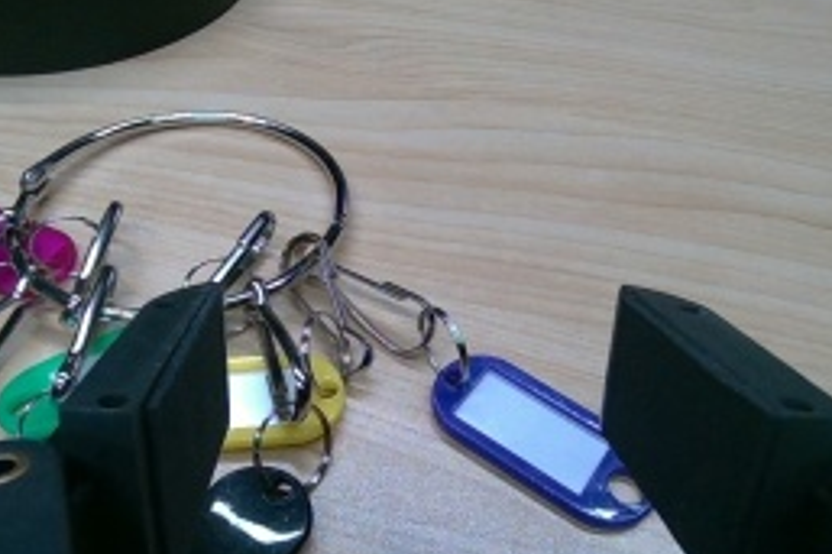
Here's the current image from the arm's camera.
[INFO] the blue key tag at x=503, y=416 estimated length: 4.8 cm
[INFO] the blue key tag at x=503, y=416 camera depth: 14.2 cm
